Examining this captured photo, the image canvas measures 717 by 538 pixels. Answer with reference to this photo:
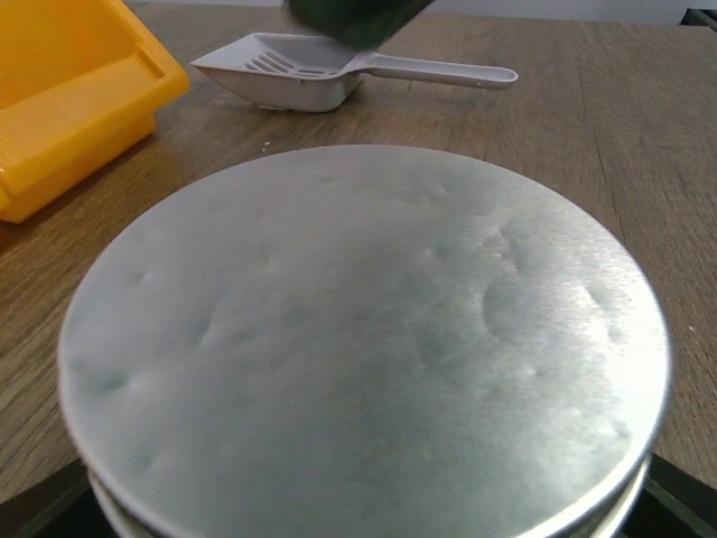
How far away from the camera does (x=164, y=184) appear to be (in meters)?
0.212

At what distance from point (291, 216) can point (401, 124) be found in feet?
0.666

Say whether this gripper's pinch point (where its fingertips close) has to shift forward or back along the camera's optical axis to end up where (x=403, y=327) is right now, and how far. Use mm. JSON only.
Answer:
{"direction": "back", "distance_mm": 40}

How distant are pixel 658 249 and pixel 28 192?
25.3 cm

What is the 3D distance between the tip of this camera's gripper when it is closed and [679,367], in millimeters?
99

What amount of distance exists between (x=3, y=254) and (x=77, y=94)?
0.075 metres

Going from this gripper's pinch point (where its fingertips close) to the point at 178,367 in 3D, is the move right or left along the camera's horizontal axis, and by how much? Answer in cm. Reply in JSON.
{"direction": "left", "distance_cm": 2.2}

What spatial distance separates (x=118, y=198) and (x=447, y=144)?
169 millimetres

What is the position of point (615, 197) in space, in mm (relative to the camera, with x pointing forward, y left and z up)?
(197, -115, 34)

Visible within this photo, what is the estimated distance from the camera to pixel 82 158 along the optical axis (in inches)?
7.86

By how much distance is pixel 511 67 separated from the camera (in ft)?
1.100

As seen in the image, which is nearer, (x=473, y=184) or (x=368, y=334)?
(x=368, y=334)

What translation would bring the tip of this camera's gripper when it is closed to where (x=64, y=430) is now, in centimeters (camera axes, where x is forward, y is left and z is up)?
(2.2, 8.1, -0.8)

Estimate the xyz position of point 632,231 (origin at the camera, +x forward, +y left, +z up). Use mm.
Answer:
(178, -110, 17)

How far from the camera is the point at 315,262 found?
0.066 meters

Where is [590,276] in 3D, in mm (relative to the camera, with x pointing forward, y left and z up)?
(62, -32, 0)

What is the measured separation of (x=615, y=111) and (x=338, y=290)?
11.18 inches

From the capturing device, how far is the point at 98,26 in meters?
0.226

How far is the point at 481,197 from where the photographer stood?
0.077 m

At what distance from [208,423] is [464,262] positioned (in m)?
0.040

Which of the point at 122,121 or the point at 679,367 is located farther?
the point at 122,121

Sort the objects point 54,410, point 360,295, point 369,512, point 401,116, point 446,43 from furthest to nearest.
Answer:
point 446,43, point 401,116, point 54,410, point 360,295, point 369,512

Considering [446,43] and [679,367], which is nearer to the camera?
[679,367]

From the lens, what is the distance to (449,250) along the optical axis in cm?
6.7

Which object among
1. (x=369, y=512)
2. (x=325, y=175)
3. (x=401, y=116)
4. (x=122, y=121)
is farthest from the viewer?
(x=401, y=116)

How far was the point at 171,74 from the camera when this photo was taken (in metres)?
0.229

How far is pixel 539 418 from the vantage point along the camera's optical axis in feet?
0.144
